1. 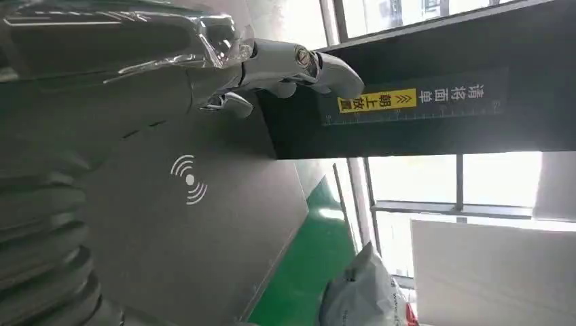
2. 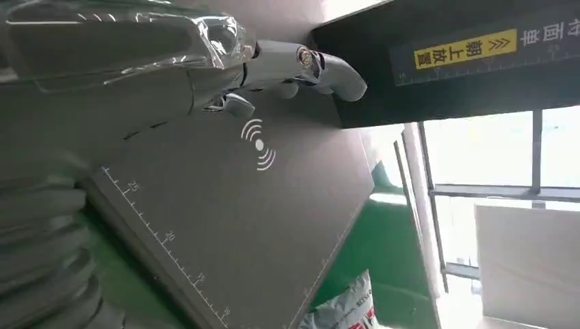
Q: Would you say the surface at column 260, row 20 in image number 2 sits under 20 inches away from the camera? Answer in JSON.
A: {"estimate": true}
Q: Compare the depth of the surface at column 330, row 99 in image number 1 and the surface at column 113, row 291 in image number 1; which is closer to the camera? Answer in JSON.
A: {"estimate": "surface at column 113, row 291 in image number 1"}
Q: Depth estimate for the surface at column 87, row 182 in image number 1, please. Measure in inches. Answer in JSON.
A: {"estimate_in": 9.0}
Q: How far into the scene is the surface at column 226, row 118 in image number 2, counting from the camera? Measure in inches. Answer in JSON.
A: {"estimate_in": 11.1}
